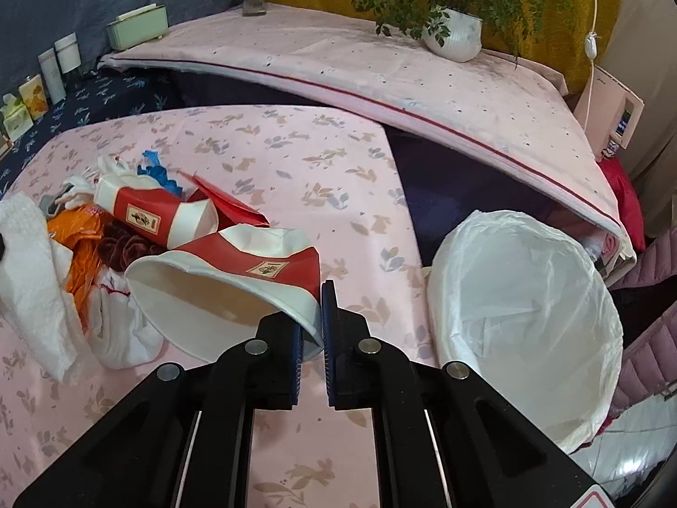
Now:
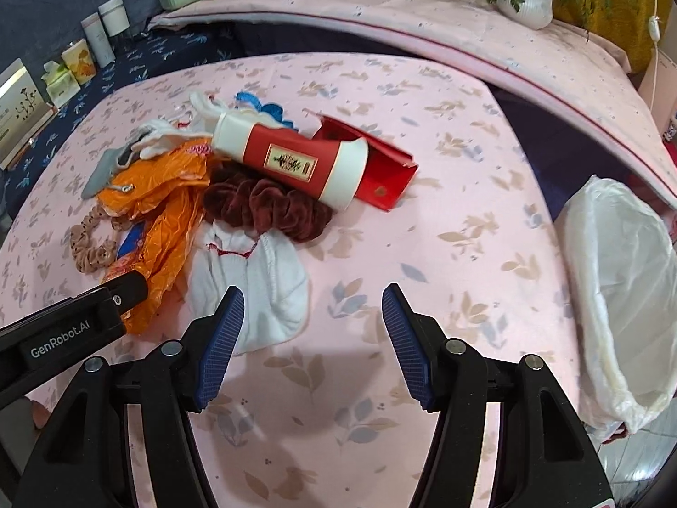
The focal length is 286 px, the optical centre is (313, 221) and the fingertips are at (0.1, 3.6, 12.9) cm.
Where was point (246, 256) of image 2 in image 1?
[127, 294]
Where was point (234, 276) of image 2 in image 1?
[116, 310]
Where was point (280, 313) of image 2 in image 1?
[140, 339]
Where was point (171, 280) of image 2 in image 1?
[78, 310]
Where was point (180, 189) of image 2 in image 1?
[84, 241]
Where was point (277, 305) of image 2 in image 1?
[137, 333]
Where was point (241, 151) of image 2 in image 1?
[112, 210]
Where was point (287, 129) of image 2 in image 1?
[161, 190]
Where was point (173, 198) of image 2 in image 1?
[80, 247]
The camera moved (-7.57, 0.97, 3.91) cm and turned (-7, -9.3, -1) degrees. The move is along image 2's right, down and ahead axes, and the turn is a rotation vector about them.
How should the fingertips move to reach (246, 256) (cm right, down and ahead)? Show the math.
Same point in image 1: (127, 294)
Lens distortion: too large to triangulate
Estimated depth ≈ 17.8 cm
Right of the camera = (x − centre x) × depth ÷ focal length = (246 − 313) × 17.8 ÷ 286 = -4.2 cm
Down from the camera = (y − centre y) × depth ÷ focal length = (256 − 221) × 17.8 ÷ 286 = 2.2 cm
From the fingertips = (right, down, depth) − fingertips = (-4.2, 2.2, 17.8) − (0.1, 3.6, 12.9) = (-4.3, -1.4, 4.9) cm
Would the fingertips close on that exact spot? no
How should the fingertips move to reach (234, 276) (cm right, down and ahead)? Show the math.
Same point in image 1: (116, 310)
Lens distortion: too large to triangulate
Estimated depth ≈ 16.7 cm
Right of the camera ≈ -4.8 cm
Down from the camera ≈ 3.3 cm
From the fingertips = (right, down, depth) − fingertips = (-4.8, 3.3, 16.7) − (0.1, 3.6, 12.9) = (-4.9, -0.3, 3.8) cm
Would the fingertips close on that exact spot? no
